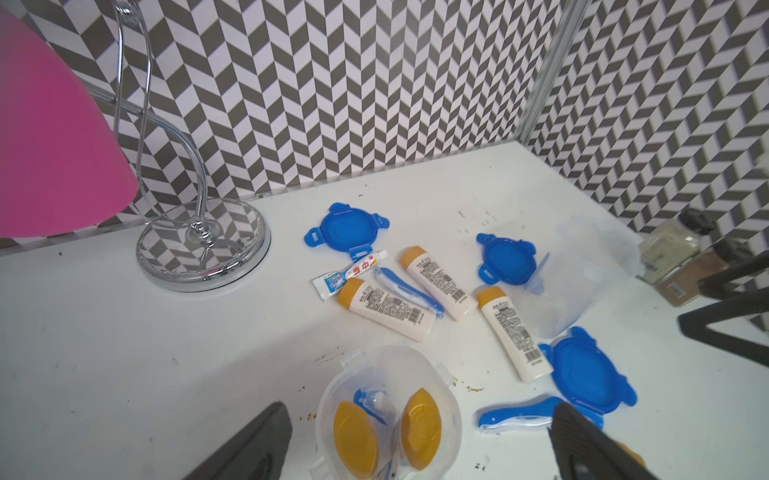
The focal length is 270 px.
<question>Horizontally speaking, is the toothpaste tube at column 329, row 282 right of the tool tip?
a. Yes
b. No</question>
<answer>b</answer>
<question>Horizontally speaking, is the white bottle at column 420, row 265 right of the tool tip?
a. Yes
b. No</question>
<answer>a</answer>
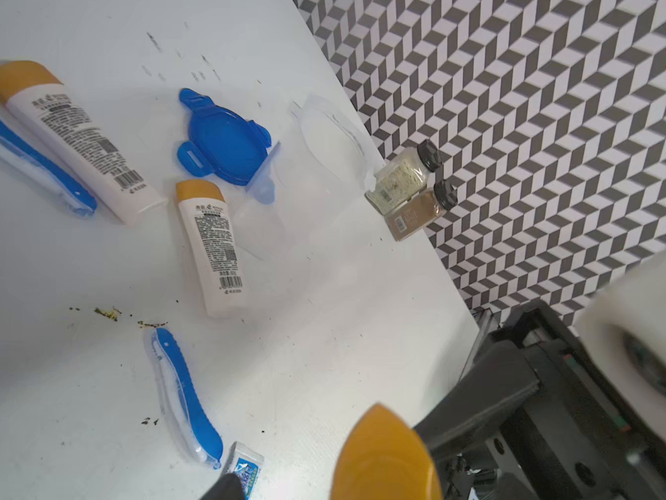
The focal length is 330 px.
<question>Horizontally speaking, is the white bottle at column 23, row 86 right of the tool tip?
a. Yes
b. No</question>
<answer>b</answer>
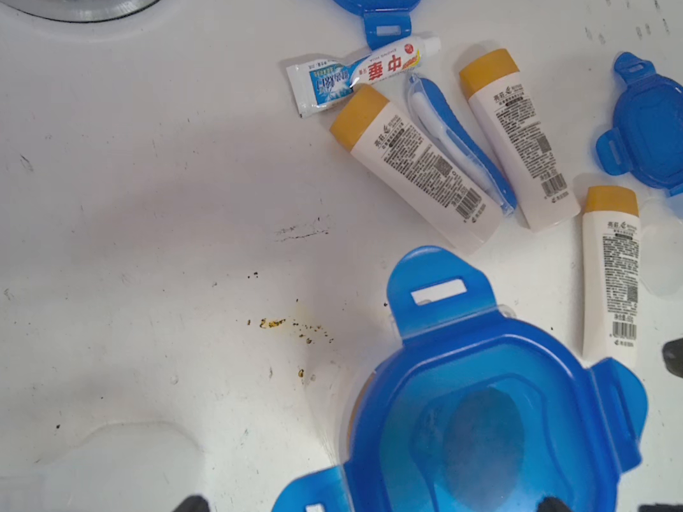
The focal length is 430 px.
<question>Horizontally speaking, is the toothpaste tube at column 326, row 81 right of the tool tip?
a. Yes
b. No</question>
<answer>b</answer>
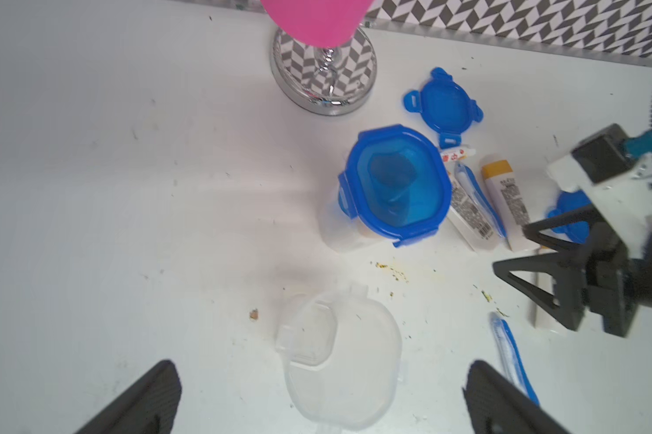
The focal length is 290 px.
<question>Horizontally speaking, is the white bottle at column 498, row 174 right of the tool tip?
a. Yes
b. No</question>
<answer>a</answer>
